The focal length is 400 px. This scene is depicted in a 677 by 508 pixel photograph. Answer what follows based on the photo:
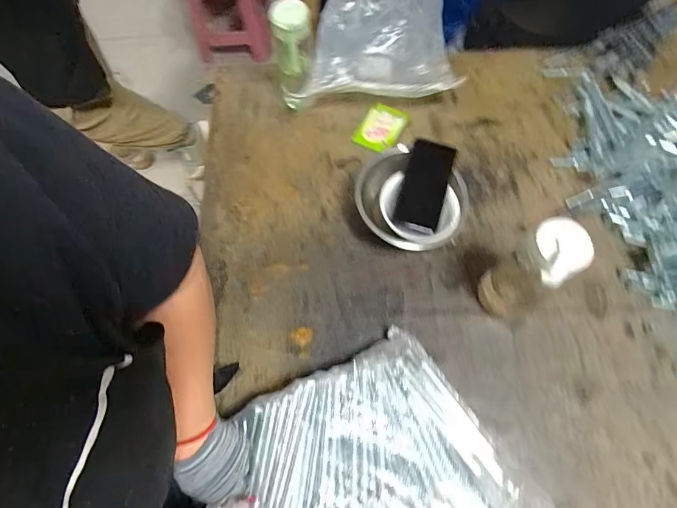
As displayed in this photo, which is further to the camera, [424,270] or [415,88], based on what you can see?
[415,88]

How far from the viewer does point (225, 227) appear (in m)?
0.731

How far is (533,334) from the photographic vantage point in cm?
66.0

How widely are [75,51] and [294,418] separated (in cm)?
116.0

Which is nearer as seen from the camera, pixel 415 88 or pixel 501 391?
pixel 501 391

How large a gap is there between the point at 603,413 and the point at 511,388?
0.441 feet

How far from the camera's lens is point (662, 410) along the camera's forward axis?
61.3 centimetres

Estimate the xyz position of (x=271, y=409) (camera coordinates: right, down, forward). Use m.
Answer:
(-0.090, 0.209, 0.523)

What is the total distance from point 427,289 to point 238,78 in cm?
70.1

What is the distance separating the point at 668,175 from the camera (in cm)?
73.6

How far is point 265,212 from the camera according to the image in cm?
74.8

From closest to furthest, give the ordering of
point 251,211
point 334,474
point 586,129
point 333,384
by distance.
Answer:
1. point 334,474
2. point 333,384
3. point 251,211
4. point 586,129

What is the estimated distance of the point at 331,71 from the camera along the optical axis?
772 millimetres

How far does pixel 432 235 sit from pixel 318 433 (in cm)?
34.3

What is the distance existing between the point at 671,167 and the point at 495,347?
0.469 m

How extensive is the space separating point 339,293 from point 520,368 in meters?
0.315

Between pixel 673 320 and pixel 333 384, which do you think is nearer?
pixel 333 384

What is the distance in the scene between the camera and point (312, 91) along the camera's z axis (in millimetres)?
790

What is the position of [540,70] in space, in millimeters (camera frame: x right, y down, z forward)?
(435, -396, 892)

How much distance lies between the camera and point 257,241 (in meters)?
0.729

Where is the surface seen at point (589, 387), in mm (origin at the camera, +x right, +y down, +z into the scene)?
(387, 208, 628)

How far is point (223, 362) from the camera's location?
0.634 metres

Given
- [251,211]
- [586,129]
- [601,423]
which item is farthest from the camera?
[586,129]
